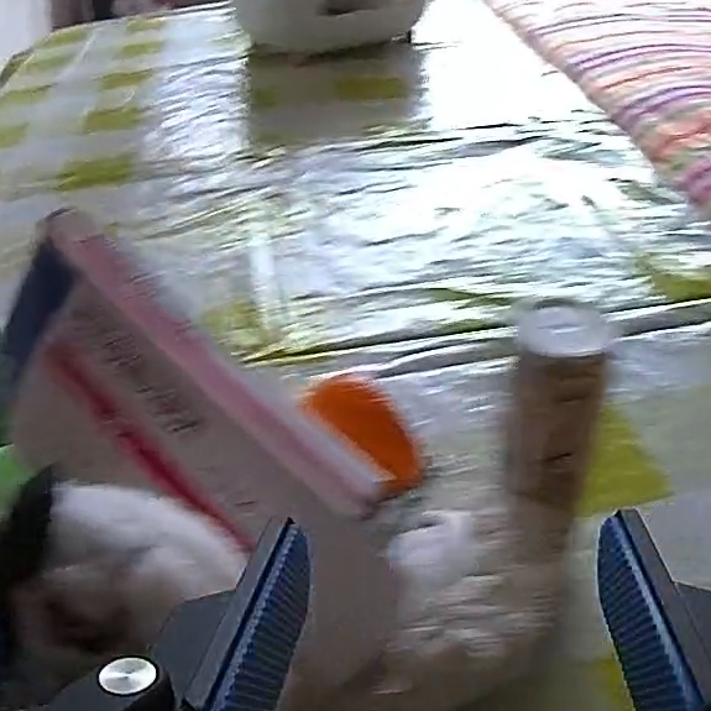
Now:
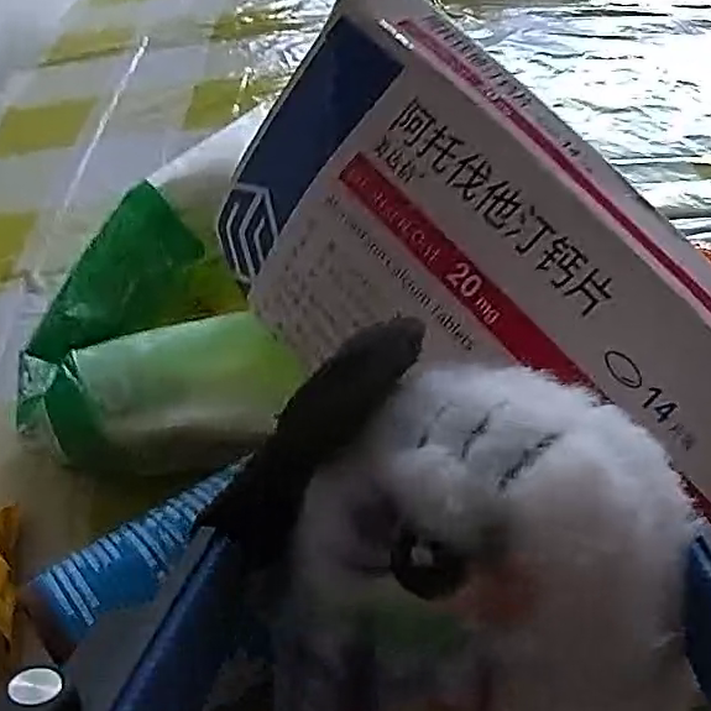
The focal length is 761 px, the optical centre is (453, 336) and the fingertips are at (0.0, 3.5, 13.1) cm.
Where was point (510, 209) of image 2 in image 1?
[142, 375]
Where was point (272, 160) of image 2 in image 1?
[15, 338]
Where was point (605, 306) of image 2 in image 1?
[201, 440]
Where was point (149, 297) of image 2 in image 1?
out of view
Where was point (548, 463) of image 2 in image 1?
[136, 569]
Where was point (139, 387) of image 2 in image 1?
out of view
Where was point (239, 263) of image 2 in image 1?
[3, 412]
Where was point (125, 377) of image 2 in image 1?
out of view
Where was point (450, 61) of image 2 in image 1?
[108, 266]
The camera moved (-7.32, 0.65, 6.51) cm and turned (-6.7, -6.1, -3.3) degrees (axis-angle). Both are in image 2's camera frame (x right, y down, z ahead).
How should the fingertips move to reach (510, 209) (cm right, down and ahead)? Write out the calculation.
In image 1: (142, 375)
Lens distortion: too large to triangulate
Depth: about 14.1 cm
Right of the camera = (x - centre x) * depth / focal length = (510 - 453) * 14.1 / 761 = 1.1 cm
Down from the camera = (y - centre y) * depth / focal length = (209 - 336) * 14.1 / 761 = -2.4 cm
From the fingertips = (right, down, depth) - fingertips = (1.1, -2.4, 14.1) - (0.0, 3.5, 13.1) = (1.1, -5.9, 1.0) cm
Would closing now pinch that exact spot? no
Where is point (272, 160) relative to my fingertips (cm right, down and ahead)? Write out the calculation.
In image 1: (15, 338)
Lens distortion: too large to triangulate
Depth: about 15.7 cm
Right of the camera: about -3.9 cm
Down from the camera: about -3.8 cm
From the fingertips = (right, down, depth) - fingertips = (-3.9, -3.8, 15.7) - (0.0, 3.5, 13.1) = (-3.9, -7.3, 2.6) cm
Would closing now pinch that exact spot? no
